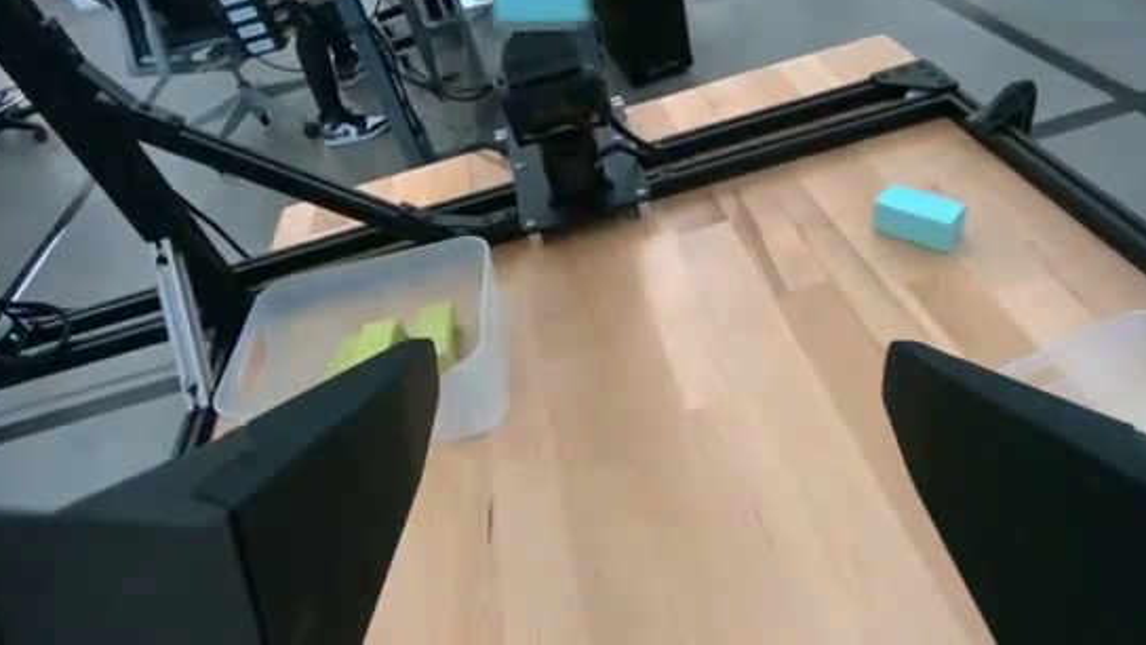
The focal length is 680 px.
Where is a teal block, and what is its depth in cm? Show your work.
Pixel: (919, 216)
Opposite edges: (875, 203), (961, 230)
Size in the image = √((961 - 875)² + (230 - 203)²) = 90 px
Real size ≈ 6.5 cm
Depth = focal length · real size / size in the image = 680 · 6.5 / 90 = 49.1 cm
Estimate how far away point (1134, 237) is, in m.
0.477
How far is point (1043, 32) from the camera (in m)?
2.303
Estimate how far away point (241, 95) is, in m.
2.881
